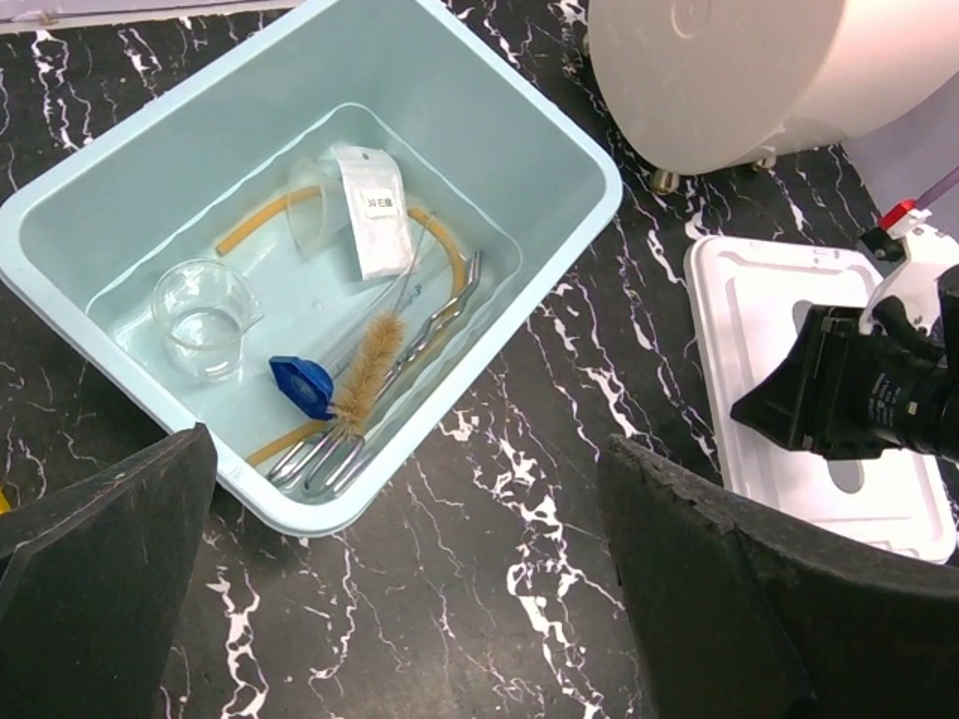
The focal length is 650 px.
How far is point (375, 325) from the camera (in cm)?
43.3
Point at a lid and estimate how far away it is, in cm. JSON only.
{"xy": [874, 501], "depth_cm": 53.0}
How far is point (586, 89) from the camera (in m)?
0.607
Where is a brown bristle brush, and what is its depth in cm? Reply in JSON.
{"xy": [358, 390], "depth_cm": 40.0}
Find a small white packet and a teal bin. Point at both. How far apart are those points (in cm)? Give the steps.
Small white packet: at (367, 165), depth ≈ 46.7 cm
Teal bin: at (367, 74), depth ≈ 44.9 cm
Offset in the image plane ≈ 5.9 cm
Depth offset = 46.7 - 44.9 = 1.8 cm
Straight-line distance = sqrt(offset in the image plane^2 + depth offset^2) = sqrt(5.9^2 + 1.8^2) = 6.2 cm
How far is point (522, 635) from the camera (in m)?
0.437
